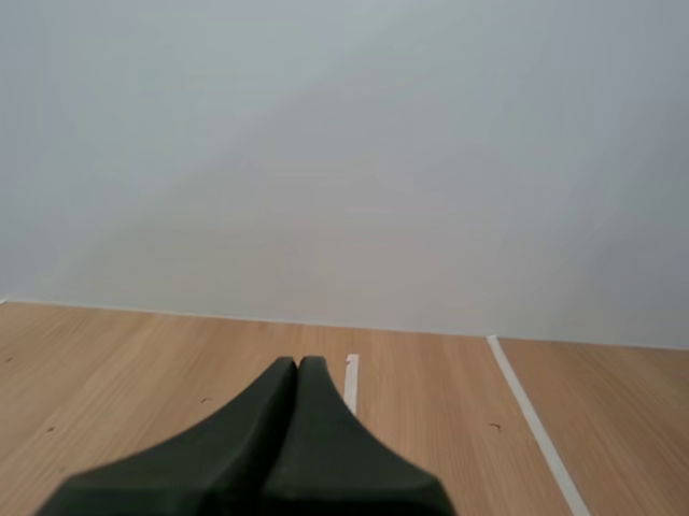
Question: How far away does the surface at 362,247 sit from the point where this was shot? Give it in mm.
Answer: around 468 mm

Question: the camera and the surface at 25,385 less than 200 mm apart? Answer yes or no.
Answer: no

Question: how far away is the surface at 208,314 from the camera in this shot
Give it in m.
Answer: around 0.515 m

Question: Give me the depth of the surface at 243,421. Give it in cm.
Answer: around 7.4 cm

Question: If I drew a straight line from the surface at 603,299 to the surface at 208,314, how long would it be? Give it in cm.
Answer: around 46.5 cm

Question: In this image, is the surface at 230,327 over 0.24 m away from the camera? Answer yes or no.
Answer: yes

